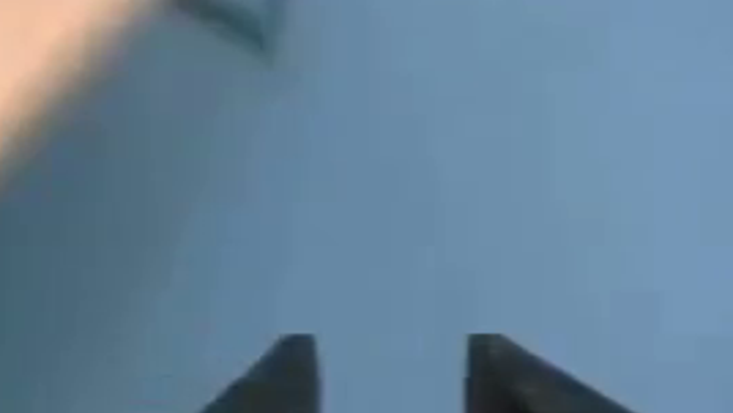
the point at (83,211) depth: 396 mm
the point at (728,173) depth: 530 mm
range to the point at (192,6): 477 mm
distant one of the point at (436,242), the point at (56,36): the point at (436,242)
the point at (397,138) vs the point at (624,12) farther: the point at (624,12)
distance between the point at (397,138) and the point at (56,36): 261 mm
